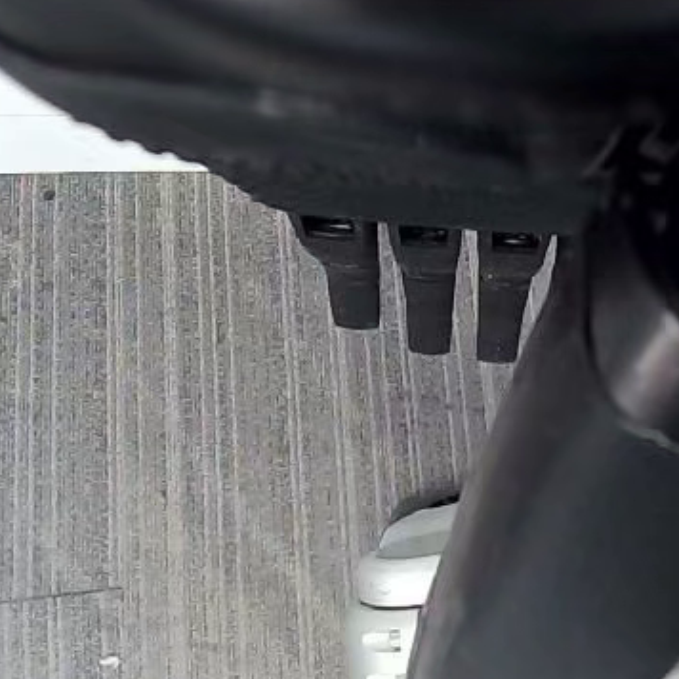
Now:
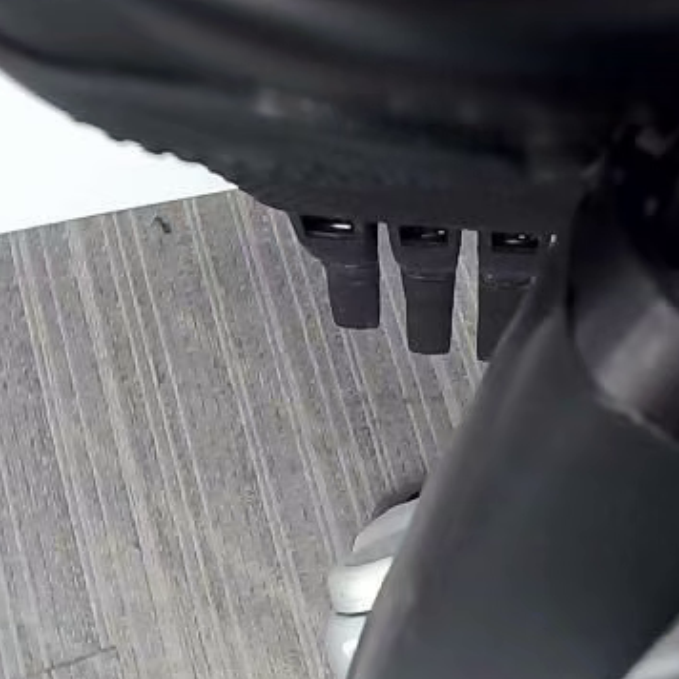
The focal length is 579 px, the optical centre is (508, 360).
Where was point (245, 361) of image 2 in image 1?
[302, 337]
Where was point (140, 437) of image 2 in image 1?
[188, 391]
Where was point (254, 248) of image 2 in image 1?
hidden
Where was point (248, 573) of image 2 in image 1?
[263, 543]
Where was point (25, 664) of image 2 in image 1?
[34, 586]
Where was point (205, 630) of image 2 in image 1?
[209, 590]
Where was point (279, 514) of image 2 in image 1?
[304, 492]
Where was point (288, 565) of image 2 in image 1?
[302, 544]
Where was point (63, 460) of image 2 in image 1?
[113, 398]
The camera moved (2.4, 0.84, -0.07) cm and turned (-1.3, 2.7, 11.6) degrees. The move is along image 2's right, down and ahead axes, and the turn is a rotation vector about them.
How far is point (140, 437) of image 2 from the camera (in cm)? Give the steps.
In image 1: (188, 391)
Lens distortion: small
With the camera's turn undone = (188, 391) rotated by (1.3, -2.7, -11.6) degrees = (164, 447)
Shift in x = 164 - 140 = 24 px
Pixels from centre = 164 - 508 = -344 px
Depth = (focal length · move right - pixels from centre · move ahead) / shift = (579 · 2.4 - (-344) · (-0.07)) / 24 = (1389.6 - 24.08) / 24 = 1365.52 / 24 = 56.9 cm
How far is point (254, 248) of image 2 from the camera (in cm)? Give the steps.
In image 1: hidden, so can't triangulate
Depth ≈ 62.2 cm
